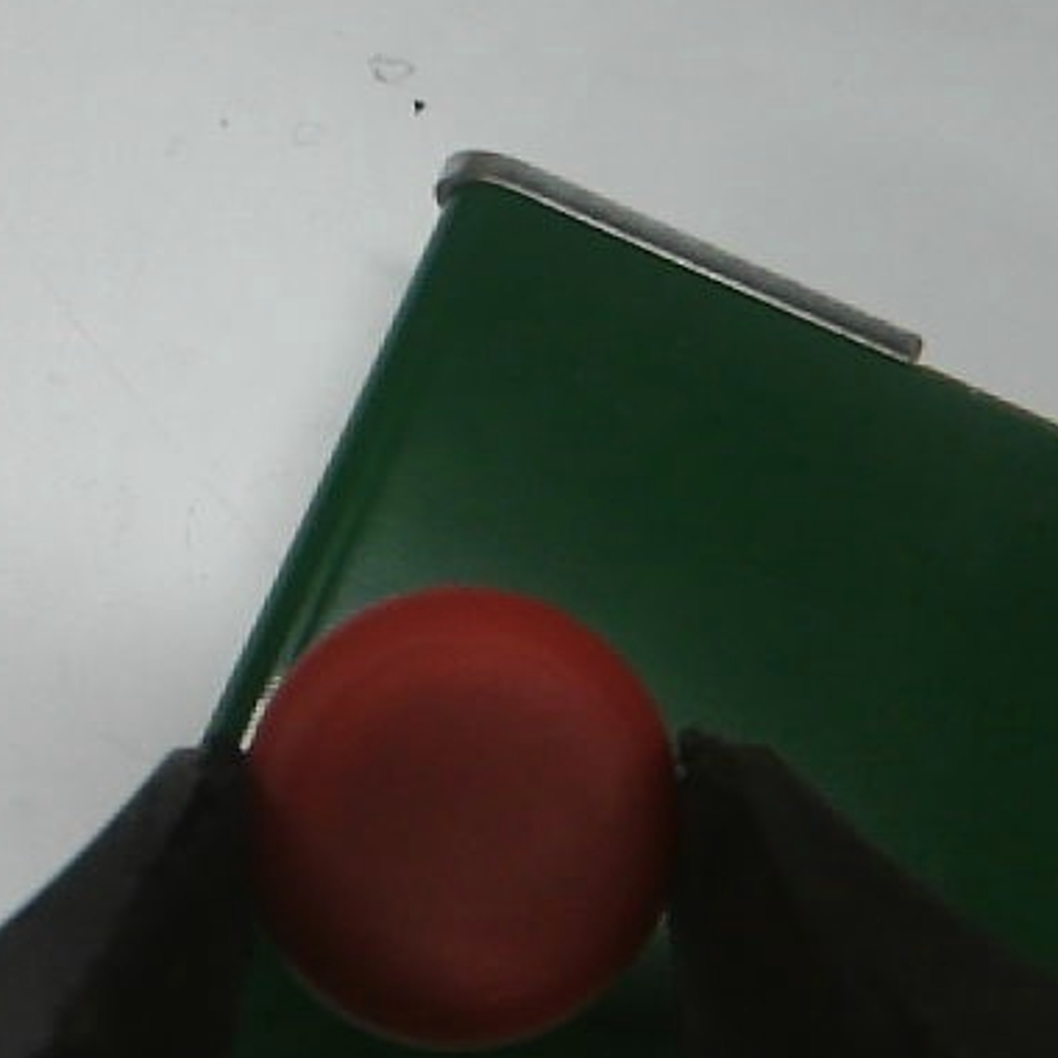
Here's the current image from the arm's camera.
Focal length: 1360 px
* **object width the red button seen at (463,755):** 37 millimeters
* **depth at the red button seen at (463,755):** 120 millimeters
